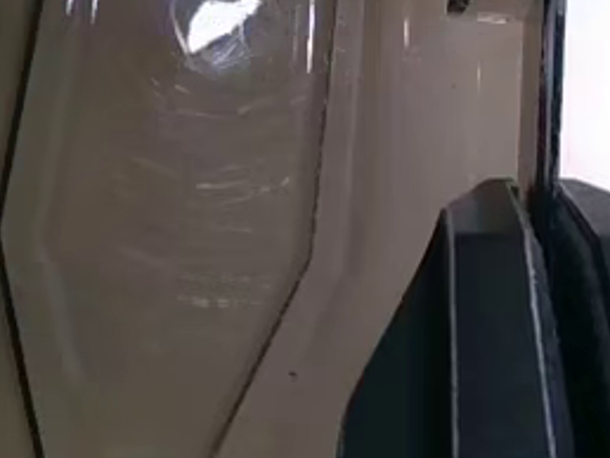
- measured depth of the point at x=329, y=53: 126 millimeters
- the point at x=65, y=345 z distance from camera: 109 millimeters
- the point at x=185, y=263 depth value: 113 millimeters
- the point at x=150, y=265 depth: 113 millimeters
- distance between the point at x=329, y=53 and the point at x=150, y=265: 38 millimeters
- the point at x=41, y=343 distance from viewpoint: 109 millimeters
